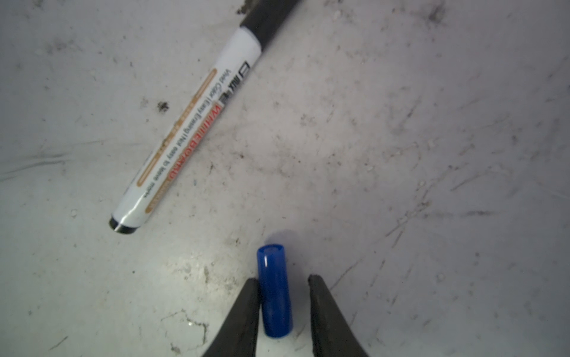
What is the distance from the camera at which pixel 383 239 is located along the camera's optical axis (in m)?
0.094

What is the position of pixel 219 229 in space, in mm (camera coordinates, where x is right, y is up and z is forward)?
(-31, -27, 100)

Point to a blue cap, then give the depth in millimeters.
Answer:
(273, 265), 89 millimeters

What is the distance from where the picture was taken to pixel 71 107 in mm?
106

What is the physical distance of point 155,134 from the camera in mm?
103

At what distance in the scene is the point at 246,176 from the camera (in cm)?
9.9

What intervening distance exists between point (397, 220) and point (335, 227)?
0.094 ft

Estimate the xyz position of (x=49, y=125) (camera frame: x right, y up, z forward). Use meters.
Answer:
(-0.125, 0.024, 0.107)

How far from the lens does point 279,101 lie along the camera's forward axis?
0.318 ft

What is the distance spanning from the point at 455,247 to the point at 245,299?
0.316 ft

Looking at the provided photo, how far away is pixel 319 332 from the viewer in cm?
7.2

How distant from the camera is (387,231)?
9.4cm

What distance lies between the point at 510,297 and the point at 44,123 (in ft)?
0.803

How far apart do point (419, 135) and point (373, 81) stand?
0.032 m

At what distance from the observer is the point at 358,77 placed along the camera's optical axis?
0.094 m
